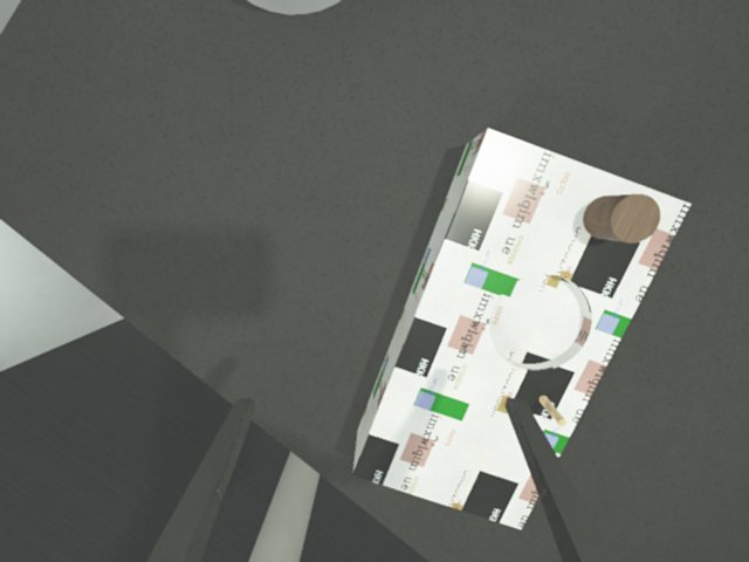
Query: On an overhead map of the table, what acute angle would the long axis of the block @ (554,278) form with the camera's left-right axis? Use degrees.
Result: 71 deg
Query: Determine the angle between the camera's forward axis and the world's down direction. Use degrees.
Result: 12 deg
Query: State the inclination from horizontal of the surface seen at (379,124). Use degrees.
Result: 0 deg
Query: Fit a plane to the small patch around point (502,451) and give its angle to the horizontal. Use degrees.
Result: 0 deg
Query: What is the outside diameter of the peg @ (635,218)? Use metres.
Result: 0.02 metres
